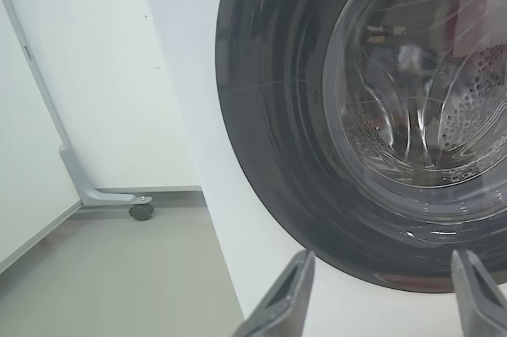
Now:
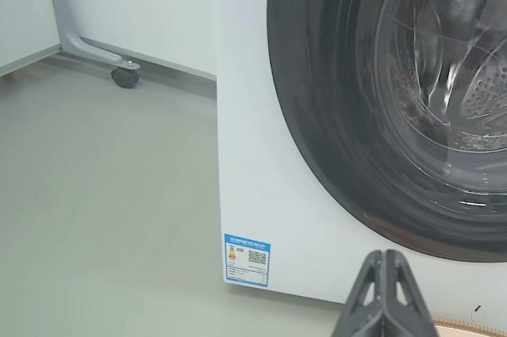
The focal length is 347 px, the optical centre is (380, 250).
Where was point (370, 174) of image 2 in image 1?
[362, 235]
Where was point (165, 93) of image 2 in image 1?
[178, 213]
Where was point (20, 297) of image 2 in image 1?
out of view
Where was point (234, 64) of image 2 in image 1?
[217, 180]
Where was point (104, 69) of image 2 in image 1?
[123, 210]
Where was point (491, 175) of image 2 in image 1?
[476, 200]
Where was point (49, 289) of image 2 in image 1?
out of view
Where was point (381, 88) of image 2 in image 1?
[348, 158]
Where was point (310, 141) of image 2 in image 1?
[300, 223]
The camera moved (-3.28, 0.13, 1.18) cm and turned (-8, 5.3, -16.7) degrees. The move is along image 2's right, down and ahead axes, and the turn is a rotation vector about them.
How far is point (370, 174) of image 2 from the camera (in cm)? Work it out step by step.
Same point in image 1: (362, 235)
Lens distortion: small
Without the rotation = (362, 235) rotated by (8, -5.3, 16.7) degrees = (342, 177)
Shift in x = 342 - 370 = -28 px
Pixels from centre = 342 - 380 = -38 px
Depth = (focal length · move right - pixels from centre · move ahead) / shift = (347 · (-3.28) - (-38) · 1.18) / (-28) = (-1138.16 - (-44.84)) / (-28) = -1093.32 / (-28) = 39.0 cm
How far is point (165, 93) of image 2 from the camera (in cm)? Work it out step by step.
Same point in image 1: (178, 213)
Lens distortion: too large to triangulate
Estimated depth ≈ 86.2 cm
